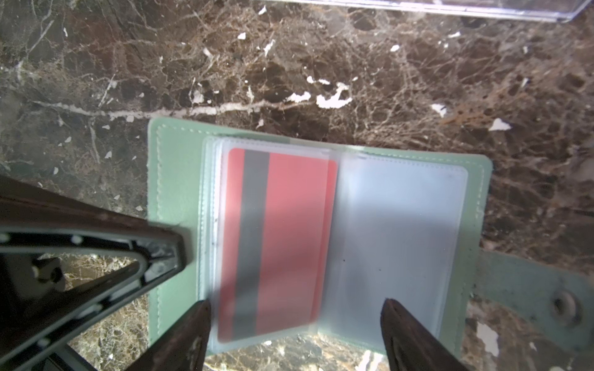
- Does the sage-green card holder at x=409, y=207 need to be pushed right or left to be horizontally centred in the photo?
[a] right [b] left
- [b] left
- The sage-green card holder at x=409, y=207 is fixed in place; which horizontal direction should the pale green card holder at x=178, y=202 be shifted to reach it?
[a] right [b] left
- [a] right
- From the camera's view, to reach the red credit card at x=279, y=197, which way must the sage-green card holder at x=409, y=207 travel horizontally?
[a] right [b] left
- [b] left
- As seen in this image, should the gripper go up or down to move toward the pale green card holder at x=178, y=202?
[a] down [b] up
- [b] up
